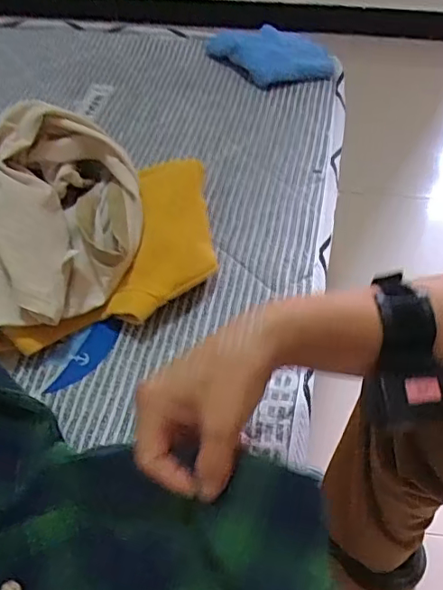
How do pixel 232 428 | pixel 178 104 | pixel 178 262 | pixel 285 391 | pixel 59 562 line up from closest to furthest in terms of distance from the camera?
1. pixel 232 428
2. pixel 59 562
3. pixel 285 391
4. pixel 178 262
5. pixel 178 104

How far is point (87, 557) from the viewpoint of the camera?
0.344 m

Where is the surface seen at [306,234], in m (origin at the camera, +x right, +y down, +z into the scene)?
(0.085, -0.059, 0.551)

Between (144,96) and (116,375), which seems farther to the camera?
(144,96)

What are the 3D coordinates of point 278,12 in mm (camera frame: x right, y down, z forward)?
(203, -954, 1996)

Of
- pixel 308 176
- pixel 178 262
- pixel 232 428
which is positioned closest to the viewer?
pixel 232 428

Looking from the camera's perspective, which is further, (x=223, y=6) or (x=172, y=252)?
(x=223, y=6)

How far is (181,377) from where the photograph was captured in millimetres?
314

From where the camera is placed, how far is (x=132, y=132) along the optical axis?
2.342 feet

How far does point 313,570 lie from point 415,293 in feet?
0.624

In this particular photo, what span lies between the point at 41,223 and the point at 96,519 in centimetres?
23.9

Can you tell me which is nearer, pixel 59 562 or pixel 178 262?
pixel 59 562

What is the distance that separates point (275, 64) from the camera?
77.1 cm

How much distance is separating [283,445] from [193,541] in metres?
0.101

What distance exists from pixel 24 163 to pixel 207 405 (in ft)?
0.964

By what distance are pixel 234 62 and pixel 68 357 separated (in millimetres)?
498

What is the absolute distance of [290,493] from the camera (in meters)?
0.336

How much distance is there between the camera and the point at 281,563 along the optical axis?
325 mm

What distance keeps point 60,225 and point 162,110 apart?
1.012 ft

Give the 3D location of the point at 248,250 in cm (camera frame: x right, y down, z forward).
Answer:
(2.7, -4.2, 54.3)

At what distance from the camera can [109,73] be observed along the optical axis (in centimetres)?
80.6

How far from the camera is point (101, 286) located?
0.485 m

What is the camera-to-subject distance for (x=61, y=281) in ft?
1.536
